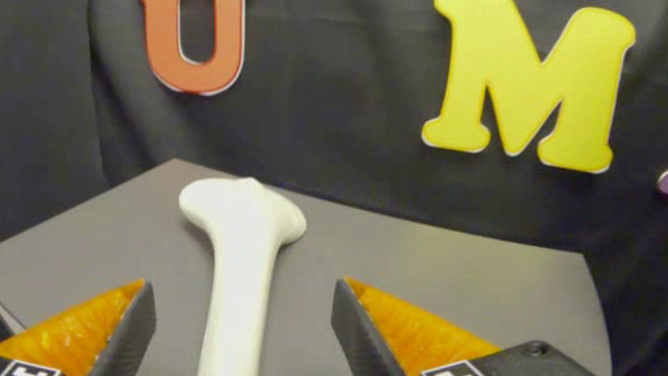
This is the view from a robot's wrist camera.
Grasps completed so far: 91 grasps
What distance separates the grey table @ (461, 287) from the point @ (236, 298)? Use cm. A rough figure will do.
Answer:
20 centimeters
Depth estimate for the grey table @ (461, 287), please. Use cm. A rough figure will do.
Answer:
31 centimeters
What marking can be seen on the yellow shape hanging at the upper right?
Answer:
A pale outline along its edges
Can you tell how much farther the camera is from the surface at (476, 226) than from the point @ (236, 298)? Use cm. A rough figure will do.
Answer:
48 centimeters
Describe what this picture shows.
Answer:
A white bone-shaped object lies on a grey table between two orange and black gripper fingers, with colourful letters on a dark cloth behind it.
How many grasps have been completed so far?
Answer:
So far, 91 grasps have been completed.
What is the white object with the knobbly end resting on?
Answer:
The grey table
